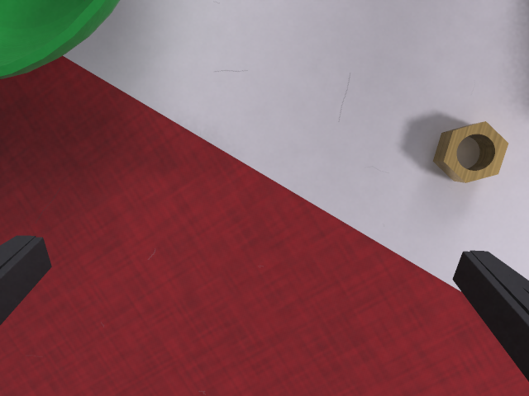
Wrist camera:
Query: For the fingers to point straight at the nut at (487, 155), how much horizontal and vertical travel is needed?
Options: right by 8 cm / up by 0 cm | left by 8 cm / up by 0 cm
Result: right by 8 cm / up by 0 cm
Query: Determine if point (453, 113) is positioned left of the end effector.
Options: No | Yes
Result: No
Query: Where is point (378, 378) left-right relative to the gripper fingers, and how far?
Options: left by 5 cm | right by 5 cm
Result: right by 5 cm
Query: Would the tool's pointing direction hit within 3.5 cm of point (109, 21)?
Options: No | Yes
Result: No
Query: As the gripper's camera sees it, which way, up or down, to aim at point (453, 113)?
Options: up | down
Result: up
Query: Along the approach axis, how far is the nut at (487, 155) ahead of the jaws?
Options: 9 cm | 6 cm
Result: 6 cm
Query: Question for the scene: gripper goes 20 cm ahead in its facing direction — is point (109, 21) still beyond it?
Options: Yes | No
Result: No
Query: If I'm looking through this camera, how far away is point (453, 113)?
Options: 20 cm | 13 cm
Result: 13 cm
